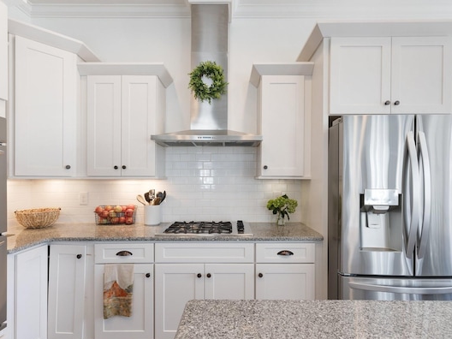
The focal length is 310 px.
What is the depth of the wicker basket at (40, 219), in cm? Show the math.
Opposite edges: (15, 216), (60, 213)
Actual size ≈ 38.5 cm
Size in the image = √((60 - 15)² + (216 - 213)²) = 45 px
Depth = focal length × actual size / size in the image = 310 × 38.5 / 45 = 265.2 cm
